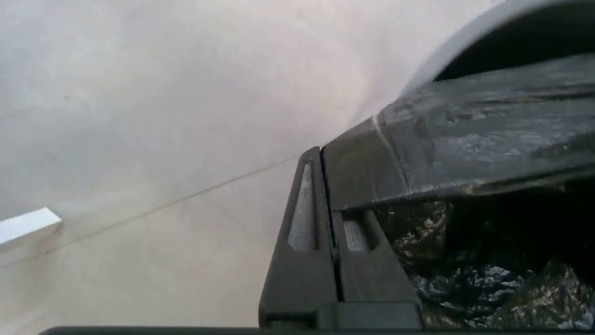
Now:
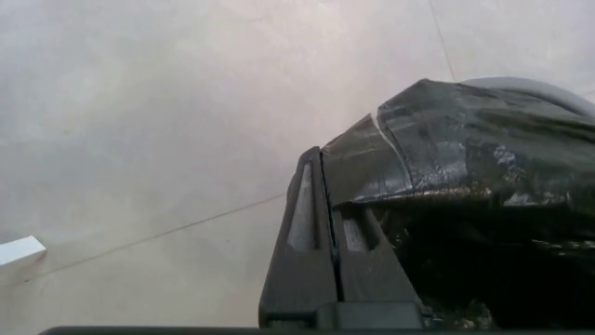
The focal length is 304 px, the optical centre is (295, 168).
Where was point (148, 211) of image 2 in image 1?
[160, 178]
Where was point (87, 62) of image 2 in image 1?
[79, 17]
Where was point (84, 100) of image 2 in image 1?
[80, 60]
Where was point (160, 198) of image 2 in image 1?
[171, 163]
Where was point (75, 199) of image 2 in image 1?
[84, 168]
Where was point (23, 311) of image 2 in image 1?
[49, 281]
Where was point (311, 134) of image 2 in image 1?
[331, 85]
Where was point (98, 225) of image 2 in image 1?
[110, 194]
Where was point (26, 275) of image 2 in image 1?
[46, 247]
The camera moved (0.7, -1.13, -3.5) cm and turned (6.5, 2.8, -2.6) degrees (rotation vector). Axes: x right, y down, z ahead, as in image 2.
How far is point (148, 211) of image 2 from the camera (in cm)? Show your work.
Match in image 1: (160, 178)
Lens distortion: small
With the camera's turn undone = (160, 178) rotated by (-6.5, -2.8, 2.6) degrees = (139, 207)
Parallax in x = 139 − 148 = -9 px, too small to triangulate
Estimated depth ≈ 41.6 cm
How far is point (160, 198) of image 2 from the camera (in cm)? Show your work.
Match in image 1: (171, 163)
Lens distortion: small
With the camera's turn undone = (171, 163) rotated by (-6.5, -2.8, 2.6) degrees = (152, 192)
Parallax in x = 152 − 160 = -8 px, too small to triangulate
Estimated depth ≈ 41.8 cm
